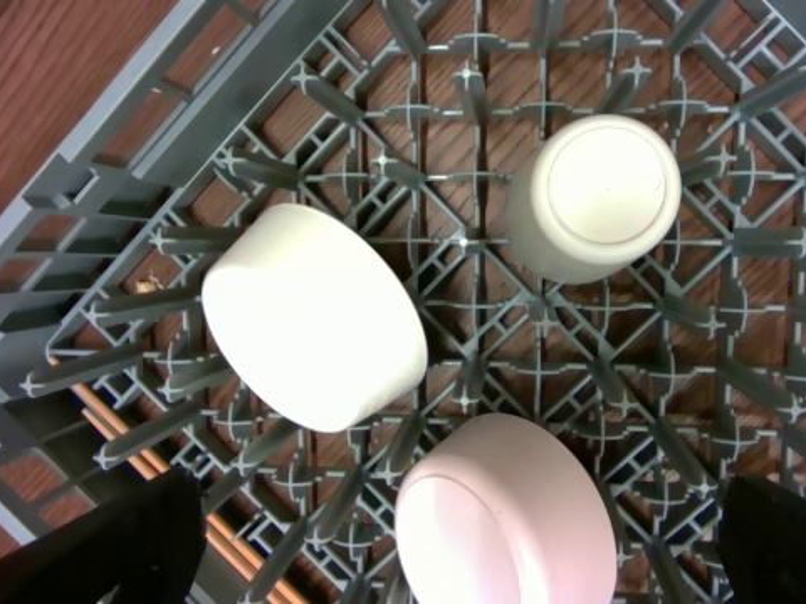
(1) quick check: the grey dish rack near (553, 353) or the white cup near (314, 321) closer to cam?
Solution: white cup
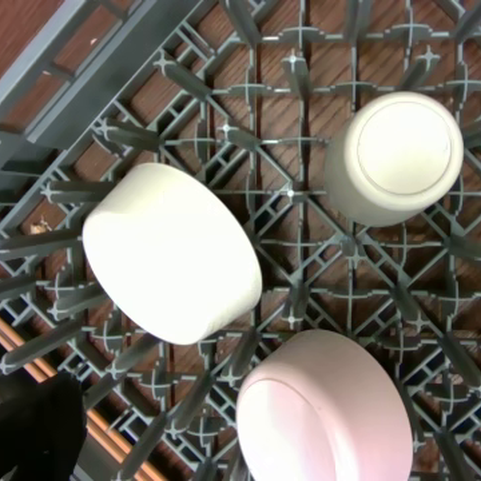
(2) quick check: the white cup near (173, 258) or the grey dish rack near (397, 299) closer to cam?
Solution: white cup
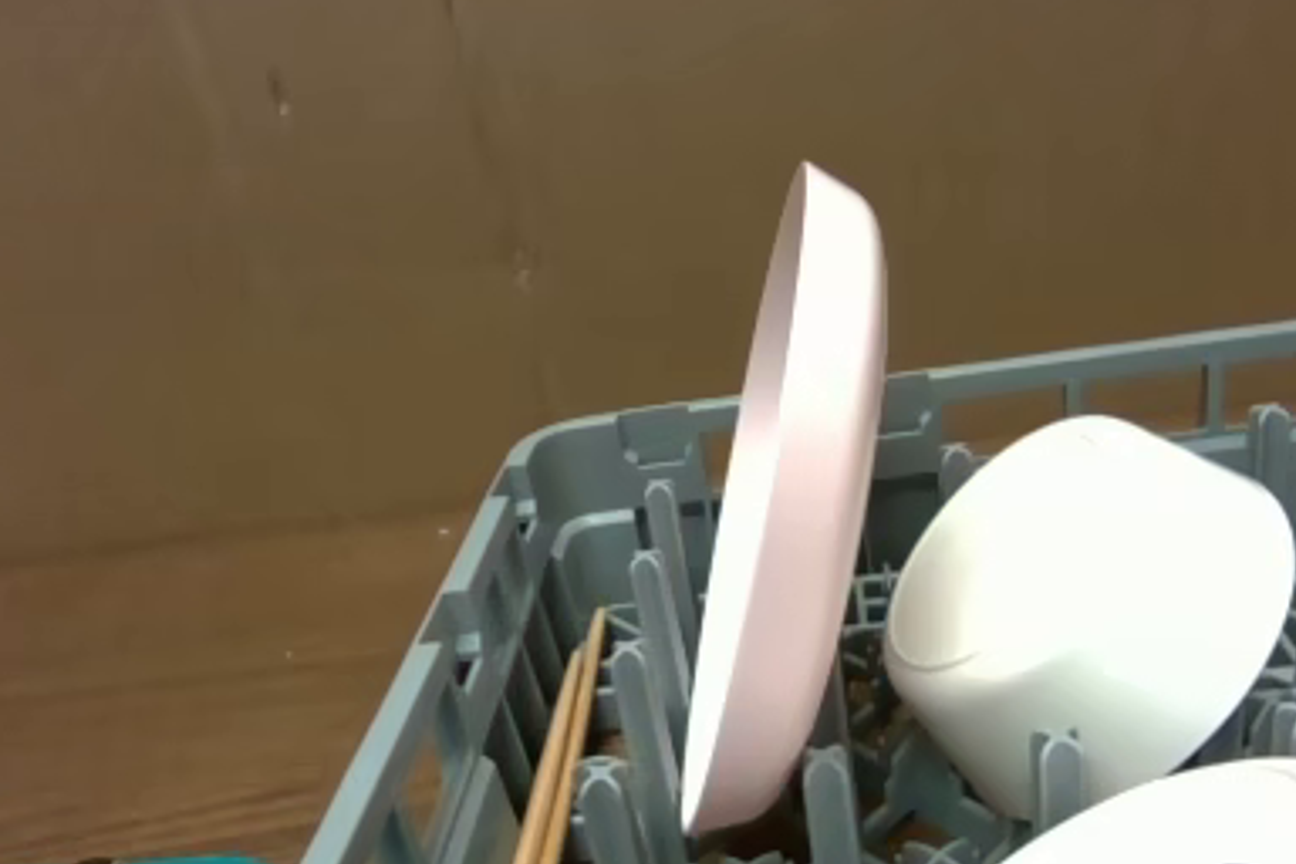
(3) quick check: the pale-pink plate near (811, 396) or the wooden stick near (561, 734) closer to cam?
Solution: pale-pink plate
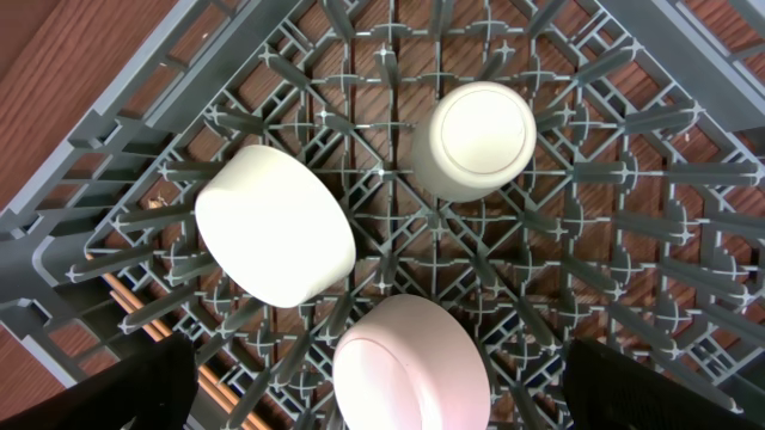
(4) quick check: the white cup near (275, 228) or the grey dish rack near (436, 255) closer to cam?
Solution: white cup
